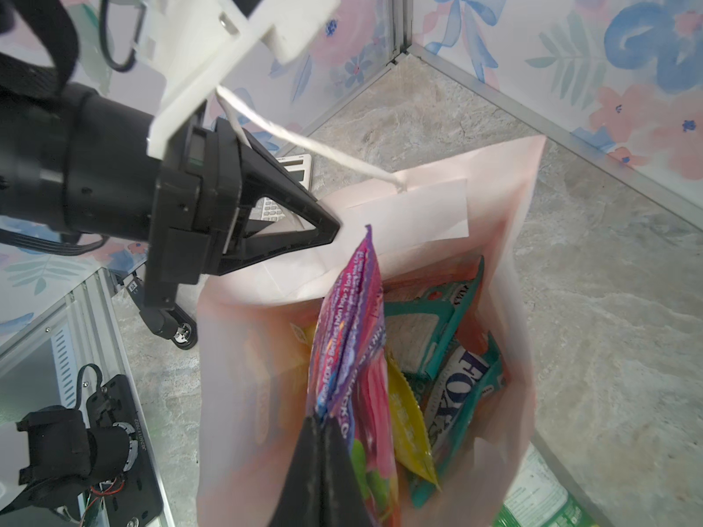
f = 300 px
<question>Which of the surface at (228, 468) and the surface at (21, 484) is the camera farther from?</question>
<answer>surface at (21, 484)</answer>
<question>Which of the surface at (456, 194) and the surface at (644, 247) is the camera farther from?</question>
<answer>surface at (644, 247)</answer>
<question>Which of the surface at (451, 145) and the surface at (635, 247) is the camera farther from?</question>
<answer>surface at (451, 145)</answer>
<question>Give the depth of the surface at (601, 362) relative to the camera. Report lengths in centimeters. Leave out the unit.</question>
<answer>34.9</answer>
